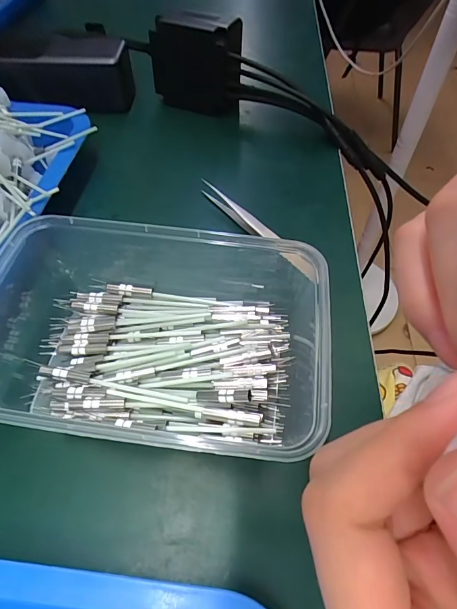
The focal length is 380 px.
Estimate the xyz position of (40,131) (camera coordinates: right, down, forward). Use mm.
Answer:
(-157, -145, 321)

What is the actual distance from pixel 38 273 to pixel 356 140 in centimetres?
29.7

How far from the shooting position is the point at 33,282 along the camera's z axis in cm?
24.8

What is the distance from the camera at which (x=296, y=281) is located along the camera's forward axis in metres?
0.24

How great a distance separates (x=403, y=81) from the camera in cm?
169.6

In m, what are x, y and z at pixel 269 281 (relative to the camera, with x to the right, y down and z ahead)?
(0.026, -0.015, 0.245)

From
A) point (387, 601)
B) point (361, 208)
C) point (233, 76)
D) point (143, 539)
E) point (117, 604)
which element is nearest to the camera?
point (387, 601)

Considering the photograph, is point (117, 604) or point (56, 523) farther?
point (56, 523)

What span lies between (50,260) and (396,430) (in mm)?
229

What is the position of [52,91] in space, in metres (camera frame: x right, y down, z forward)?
(-0.176, -0.212, 0.383)

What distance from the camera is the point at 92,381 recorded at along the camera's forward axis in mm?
204

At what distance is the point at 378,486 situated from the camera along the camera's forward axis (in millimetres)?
79

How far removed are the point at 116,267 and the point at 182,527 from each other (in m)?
0.16

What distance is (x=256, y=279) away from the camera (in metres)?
0.25

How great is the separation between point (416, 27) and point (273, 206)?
1.77 metres

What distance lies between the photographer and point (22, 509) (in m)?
0.19

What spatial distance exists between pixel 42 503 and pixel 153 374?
0.263 feet

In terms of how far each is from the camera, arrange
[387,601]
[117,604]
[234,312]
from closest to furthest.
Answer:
[387,601]
[117,604]
[234,312]

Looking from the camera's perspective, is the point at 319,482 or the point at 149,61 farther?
the point at 149,61

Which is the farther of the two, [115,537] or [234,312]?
[234,312]

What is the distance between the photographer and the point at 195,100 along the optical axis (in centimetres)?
40.7

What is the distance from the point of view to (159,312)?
9.15 inches

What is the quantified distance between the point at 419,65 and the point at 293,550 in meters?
2.11
